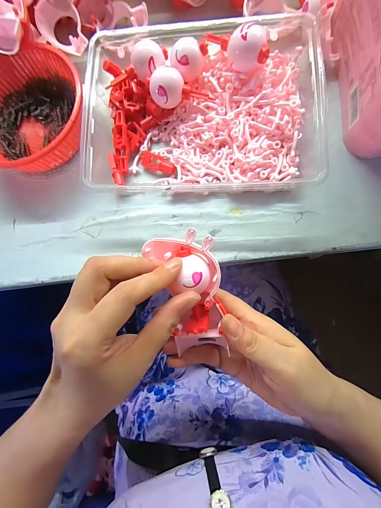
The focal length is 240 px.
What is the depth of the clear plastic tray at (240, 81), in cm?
23.6
